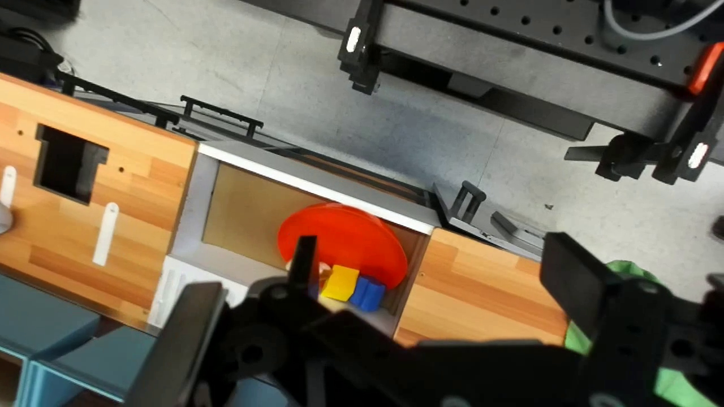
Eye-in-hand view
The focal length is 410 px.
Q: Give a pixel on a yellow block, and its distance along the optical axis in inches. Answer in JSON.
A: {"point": [341, 282], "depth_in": 24.3}
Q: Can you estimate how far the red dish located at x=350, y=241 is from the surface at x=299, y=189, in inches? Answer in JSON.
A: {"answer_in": 4.5}
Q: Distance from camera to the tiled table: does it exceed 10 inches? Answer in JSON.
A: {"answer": null}
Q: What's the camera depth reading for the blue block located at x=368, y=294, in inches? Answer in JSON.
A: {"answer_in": 23.8}
